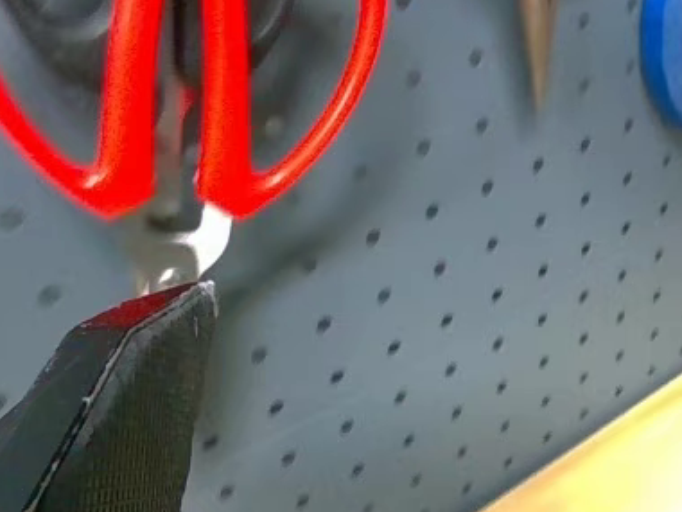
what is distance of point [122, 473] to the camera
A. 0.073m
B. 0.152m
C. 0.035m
A

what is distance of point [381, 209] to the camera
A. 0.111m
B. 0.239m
B

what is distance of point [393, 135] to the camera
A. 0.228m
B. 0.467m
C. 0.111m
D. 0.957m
A

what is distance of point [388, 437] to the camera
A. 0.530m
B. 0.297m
B

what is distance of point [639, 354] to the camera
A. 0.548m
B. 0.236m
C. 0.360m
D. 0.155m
C

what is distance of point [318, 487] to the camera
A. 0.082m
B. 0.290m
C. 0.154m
B

